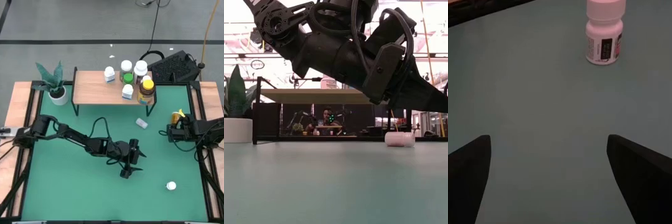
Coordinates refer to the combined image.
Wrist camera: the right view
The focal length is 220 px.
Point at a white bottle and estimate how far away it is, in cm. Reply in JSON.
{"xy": [606, 25], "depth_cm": 19.6}
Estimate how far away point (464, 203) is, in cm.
7.5
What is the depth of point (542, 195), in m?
0.150
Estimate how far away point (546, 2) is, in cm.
34.0
